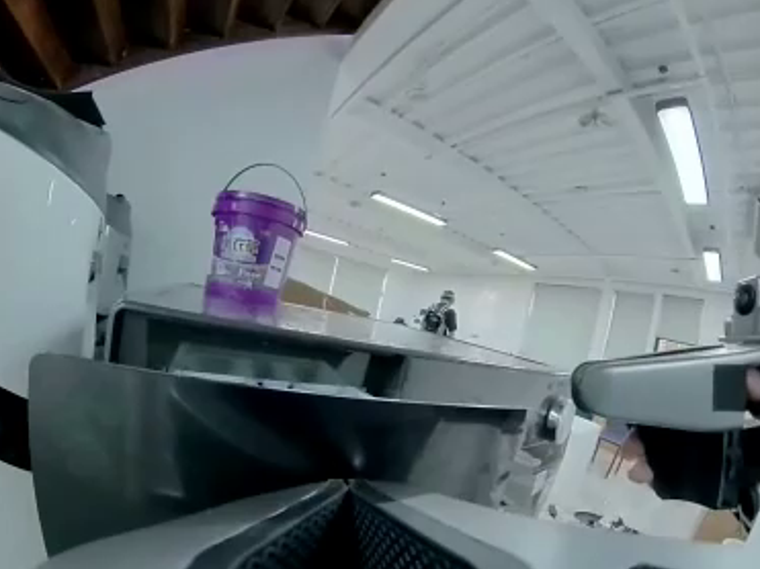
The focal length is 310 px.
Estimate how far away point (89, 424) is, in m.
0.091
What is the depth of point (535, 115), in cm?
184.8
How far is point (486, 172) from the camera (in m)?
2.889
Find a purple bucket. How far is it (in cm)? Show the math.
Position in the image: (257, 230)
Endpoints: (216, 236), (293, 242)
Span in pixels = √((293 - 216)² + (242 - 236)²) = 77 px
Physical span ≈ 12.7 cm
Depth = focal length · physical span / span in pixels = 310 · 12.7 / 77 = 51.1 cm
